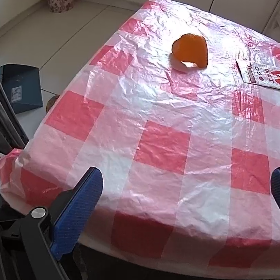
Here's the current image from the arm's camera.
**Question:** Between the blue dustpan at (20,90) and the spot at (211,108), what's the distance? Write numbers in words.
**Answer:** Eight hundred ten millimetres.

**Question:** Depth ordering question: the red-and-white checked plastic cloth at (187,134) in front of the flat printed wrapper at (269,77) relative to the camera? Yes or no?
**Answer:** Yes.

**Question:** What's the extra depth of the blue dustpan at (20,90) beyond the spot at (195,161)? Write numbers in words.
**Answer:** Five hundred forty-nine millimetres.

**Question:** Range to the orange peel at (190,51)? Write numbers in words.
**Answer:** Three hundred twelve millimetres.

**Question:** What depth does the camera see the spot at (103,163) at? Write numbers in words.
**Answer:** Two hundred twelve millimetres.

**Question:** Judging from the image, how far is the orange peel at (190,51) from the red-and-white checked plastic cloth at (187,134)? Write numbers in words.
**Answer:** One hundred fifty-four millimetres.

